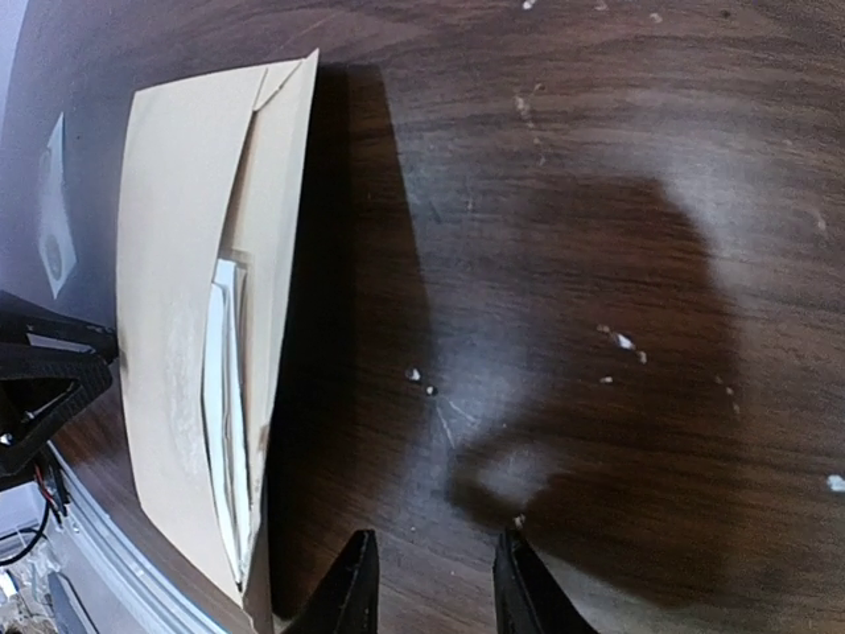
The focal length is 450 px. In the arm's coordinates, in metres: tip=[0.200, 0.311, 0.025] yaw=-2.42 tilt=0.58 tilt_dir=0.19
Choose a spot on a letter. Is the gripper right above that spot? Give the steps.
Letter: pixel (226, 396)
Spot straight below the gripper: (466, 521)
Offset right in the picture ≈ -0.081 m
Offset up in the picture ≈ 0.023 m
Picture right, in the arm's axes = (cos(yaw), sin(yaw)) = (cos(-2.42), sin(-2.42)) = (-0.751, -0.661)
Picture up, in the arm's axes = (-sin(yaw), cos(yaw)) = (0.661, -0.751)
Move = offset right × picture right + offset up × picture up = -0.081 × (-0.751, -0.661) + 0.023 × (0.661, -0.751) = (0.076, 0.036) m
Goal = tip + move = (0.200, 0.311) + (0.076, 0.036) = (0.276, 0.347) m
Length of the move = √(0.076² + 0.036²) = 0.084 m
Lined up (within 0.02 m)? 0.084 ≥ 0.02, so no
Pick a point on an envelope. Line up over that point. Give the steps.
Envelope: pixel (172, 263)
Spot straight below the gripper: (466, 521)
Offset right in the picture ≈ -0.109 m
Offset up in the picture ≈ 0.068 m
Picture right, in the arm's axes = (cos(yaw), sin(yaw)) = (cos(-2.42), sin(-2.42)) = (-0.751, -0.661)
Picture up, in the arm's axes = (-sin(yaw), cos(yaw)) = (0.661, -0.751)
Move = offset right × picture right + offset up × picture up = -0.109 × (-0.751, -0.661) + 0.068 × (0.661, -0.751) = (0.127, 0.021) m
Goal = tip + move = (0.200, 0.311) + (0.127, 0.021) = (0.327, 0.332) m
Length of the move = √(0.127² + 0.021²) = 0.129 m
Lined up before the move (within 0.02 m)? 0.129 ≥ 0.02, so no
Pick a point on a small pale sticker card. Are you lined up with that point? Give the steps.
Small pale sticker card: pixel (53, 211)
Spot straight below the gripper: (466, 521)
Offset right in the picture ≈ -0.290 m
Offset up in the picture ≈ 0.110 m
Picture right, in the arm's axes = (cos(yaw), sin(yaw)) = (cos(-2.42), sin(-2.42)) = (-0.751, -0.661)
Picture up, in the arm's axes = (-sin(yaw), cos(yaw)) = (0.661, -0.751)
Move = offset right × picture right + offset up × picture up = -0.290 × (-0.751, -0.661) + 0.110 × (0.661, -0.751) = (0.290, 0.109) m
Goal = tip + move = (0.200, 0.311) + (0.290, 0.109) = (0.490, 0.420) m
Length of the move = √(0.290² + 0.109²) = 0.310 m
Lined up (within 0.02 m)? 0.310 ≥ 0.02, so no
